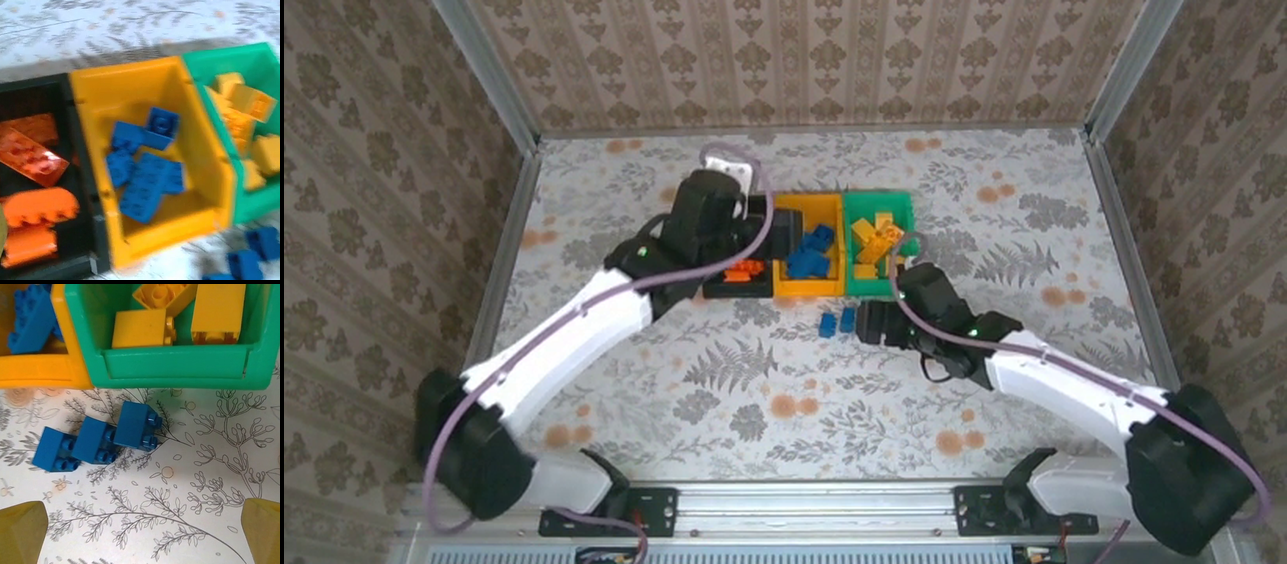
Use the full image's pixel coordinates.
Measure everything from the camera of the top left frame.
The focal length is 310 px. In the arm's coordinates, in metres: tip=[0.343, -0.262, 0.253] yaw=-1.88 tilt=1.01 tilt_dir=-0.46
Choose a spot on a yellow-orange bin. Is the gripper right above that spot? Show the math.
Yellow-orange bin: at (205, 148)
Spot straight below the gripper: (106, 259)
Error right in the picture: about 0.089 m
Error up in the picture: about 0.099 m
Picture right, in the arm's axes = (cos(yaw), sin(yaw)) = (cos(-1.88), sin(-1.88)) = (-0.304, -0.953)
Picture up, in the arm's axes = (-sin(yaw), cos(yaw)) = (0.953, -0.304)
Move = error right * picture right + error up * picture up = 0.089 * (-0.304, -0.953) + 0.099 * (0.953, -0.304) = (0.067, -0.115) m
Goal = tip + move = (0.343, -0.262) + (0.067, -0.115) = (0.410, -0.377) m
Distance to move = sqrt(0.067^2 + (-0.115)^2) = 0.133 m
Lined up (within 0.02 m)? 0.133 >= 0.02, so no
